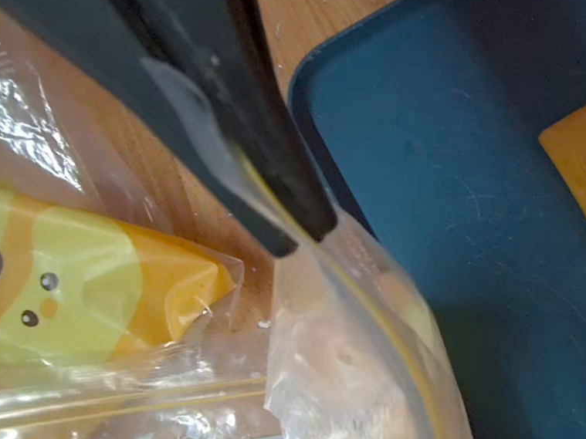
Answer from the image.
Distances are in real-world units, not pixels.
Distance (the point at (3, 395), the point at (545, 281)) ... 243 mm
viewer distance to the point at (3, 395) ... 266 mm
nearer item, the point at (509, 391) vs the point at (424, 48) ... the point at (509, 391)
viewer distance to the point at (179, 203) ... 301 mm
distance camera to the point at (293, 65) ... 309 mm
